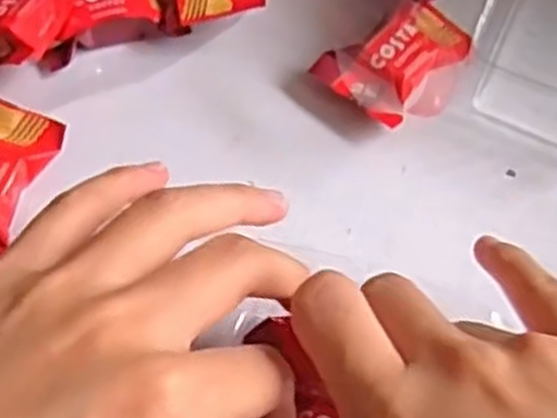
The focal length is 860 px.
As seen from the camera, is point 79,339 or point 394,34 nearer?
point 79,339

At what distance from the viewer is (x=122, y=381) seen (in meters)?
0.19

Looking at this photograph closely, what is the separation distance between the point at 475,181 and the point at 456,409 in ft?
0.48

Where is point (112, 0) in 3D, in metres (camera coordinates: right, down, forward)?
(-0.063, -0.079, 0.325)

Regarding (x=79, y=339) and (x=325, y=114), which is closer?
(x=79, y=339)

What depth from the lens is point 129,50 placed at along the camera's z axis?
0.34m

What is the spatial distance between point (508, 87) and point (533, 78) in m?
0.01

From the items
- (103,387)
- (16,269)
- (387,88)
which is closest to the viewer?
(103,387)

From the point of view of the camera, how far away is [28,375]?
188 mm

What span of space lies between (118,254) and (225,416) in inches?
1.89

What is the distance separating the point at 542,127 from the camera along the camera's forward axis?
1.090ft

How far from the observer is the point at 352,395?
0.654 ft

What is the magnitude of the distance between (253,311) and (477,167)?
12.0 centimetres

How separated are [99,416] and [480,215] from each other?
176 mm

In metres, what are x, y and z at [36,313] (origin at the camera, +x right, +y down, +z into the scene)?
(-0.056, 0.024, 0.198)

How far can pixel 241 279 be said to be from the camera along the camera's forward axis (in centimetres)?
22.2

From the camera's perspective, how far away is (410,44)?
0.32 m

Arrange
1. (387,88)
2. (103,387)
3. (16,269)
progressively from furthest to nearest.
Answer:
(387,88) > (16,269) > (103,387)

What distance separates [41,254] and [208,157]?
10.9 centimetres

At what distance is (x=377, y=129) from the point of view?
0.33 meters

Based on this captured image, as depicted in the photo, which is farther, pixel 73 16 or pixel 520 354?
pixel 73 16

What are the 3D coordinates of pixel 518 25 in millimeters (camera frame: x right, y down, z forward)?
(96, -74, 344)

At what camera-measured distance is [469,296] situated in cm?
28.7
